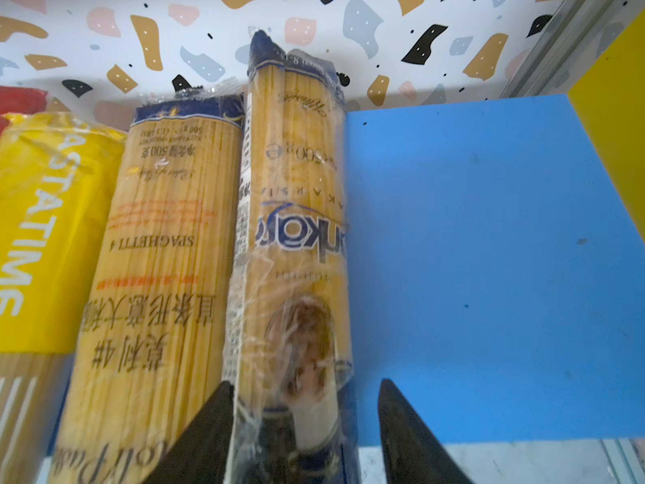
1. How far would I have to move to get from the freshly shelved spaghetti pack seen at column 292, row 188 to the surface at column 512, row 247 in a straight line (cm)? Number only.
13.4
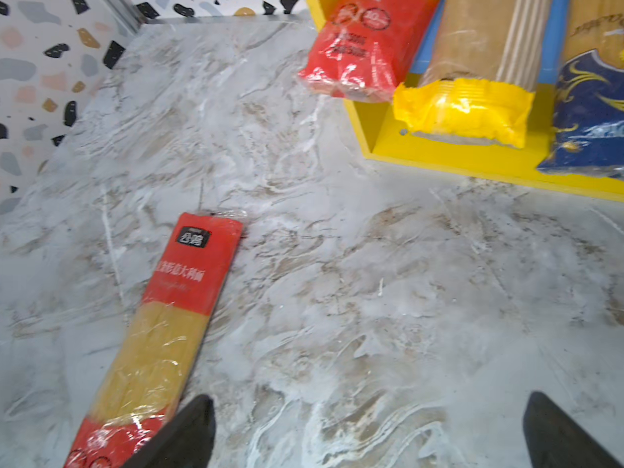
2. How far would I have to move to get from the surface at column 83, row 357 to the surface at column 34, row 127 in a straight line (cm)? Number only.
45.6
